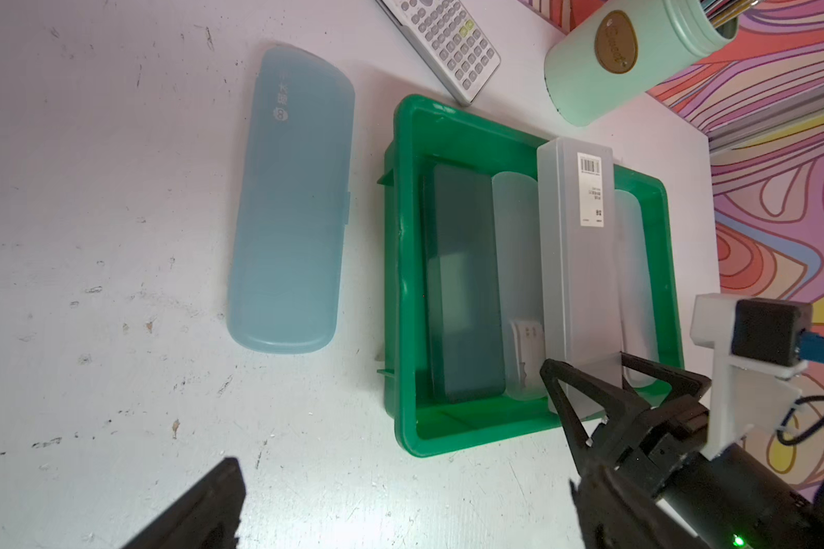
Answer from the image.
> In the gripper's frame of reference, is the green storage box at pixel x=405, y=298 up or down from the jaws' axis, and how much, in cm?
down: 3.0
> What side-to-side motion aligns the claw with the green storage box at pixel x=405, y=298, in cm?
left: 0.2
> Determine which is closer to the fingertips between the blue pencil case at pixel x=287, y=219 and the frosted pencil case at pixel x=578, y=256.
blue pencil case
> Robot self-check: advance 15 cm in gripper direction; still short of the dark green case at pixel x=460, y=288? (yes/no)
yes
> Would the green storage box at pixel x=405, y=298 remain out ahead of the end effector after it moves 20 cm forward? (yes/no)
no
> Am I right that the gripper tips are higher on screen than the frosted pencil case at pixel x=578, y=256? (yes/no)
no
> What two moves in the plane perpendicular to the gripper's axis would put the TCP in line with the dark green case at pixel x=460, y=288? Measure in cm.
right: 4.5, down: 5.5
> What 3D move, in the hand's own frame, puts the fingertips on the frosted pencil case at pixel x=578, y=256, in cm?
right: 14.3, down: 2.6, forward: 20.8
